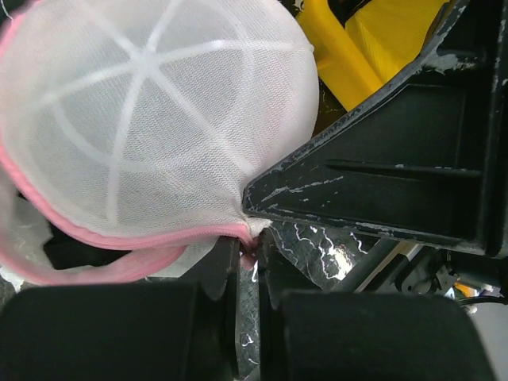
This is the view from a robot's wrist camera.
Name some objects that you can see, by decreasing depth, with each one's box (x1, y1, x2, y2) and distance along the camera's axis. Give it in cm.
- yellow plastic object: [298, 0, 448, 110], 21.6 cm
- black plastic bracket: [244, 0, 508, 256], 10.3 cm

